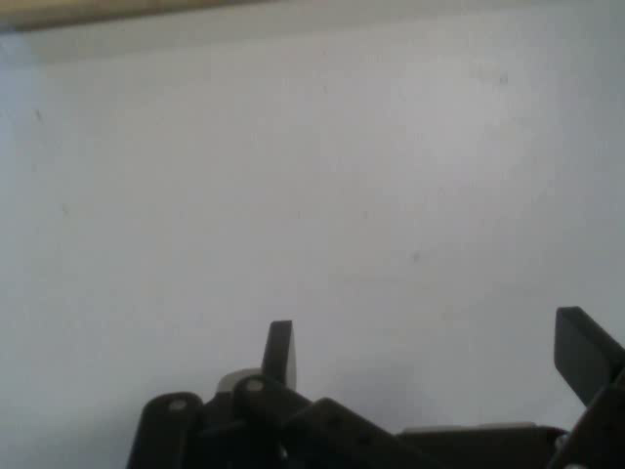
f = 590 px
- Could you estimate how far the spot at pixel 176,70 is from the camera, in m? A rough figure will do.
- about 0.30 metres
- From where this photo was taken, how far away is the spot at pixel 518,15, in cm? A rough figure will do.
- about 31 centimetres
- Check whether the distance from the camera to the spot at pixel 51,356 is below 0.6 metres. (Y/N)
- Y
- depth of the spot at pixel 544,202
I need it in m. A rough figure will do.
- about 0.31 metres
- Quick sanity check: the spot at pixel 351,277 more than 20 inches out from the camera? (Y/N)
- N
